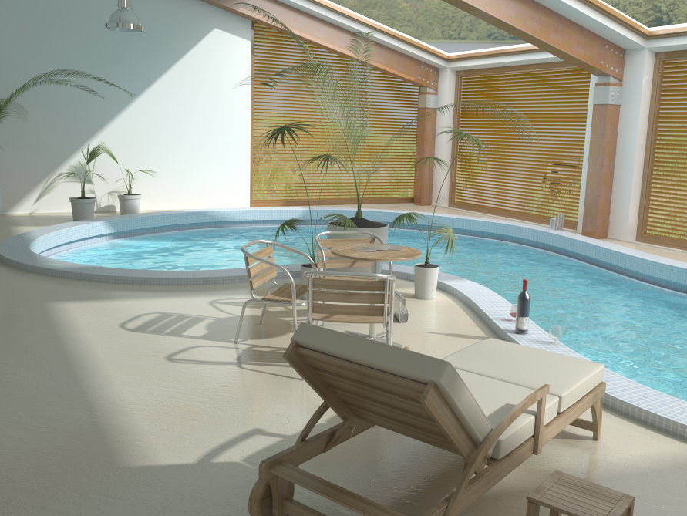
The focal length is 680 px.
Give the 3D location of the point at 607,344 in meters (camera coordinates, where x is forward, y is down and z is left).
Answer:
(6.36, 0.81, -2.47)

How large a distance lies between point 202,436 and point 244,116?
1057 centimetres

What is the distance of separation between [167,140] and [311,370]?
35.6 ft

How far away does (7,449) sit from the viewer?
3459mm

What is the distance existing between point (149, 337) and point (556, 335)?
10.2 feet

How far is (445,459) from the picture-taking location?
3.48 metres

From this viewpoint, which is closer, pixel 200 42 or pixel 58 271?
pixel 58 271

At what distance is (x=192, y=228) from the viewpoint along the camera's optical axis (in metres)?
12.6

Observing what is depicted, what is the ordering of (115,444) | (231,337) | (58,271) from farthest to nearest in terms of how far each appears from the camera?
(58,271)
(231,337)
(115,444)

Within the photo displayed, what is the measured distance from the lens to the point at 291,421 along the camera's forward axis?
152 inches

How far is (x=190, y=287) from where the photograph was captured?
6.99 meters

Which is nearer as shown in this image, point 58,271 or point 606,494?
point 606,494

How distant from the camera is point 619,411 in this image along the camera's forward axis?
4.13 metres

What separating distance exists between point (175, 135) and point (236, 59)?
1908 mm

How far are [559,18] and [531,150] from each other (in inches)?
146

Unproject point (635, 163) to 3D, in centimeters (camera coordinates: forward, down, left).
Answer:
(1082, -150, -467)

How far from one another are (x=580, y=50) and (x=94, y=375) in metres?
8.78

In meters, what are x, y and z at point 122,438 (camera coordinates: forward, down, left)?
(3.61, 0.94, 1.15)

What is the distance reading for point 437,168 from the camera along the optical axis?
50.4 ft

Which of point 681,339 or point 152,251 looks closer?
point 681,339

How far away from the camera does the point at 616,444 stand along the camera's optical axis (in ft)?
12.1

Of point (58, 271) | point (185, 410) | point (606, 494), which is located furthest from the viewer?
point (58, 271)

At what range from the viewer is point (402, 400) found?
2.55 m
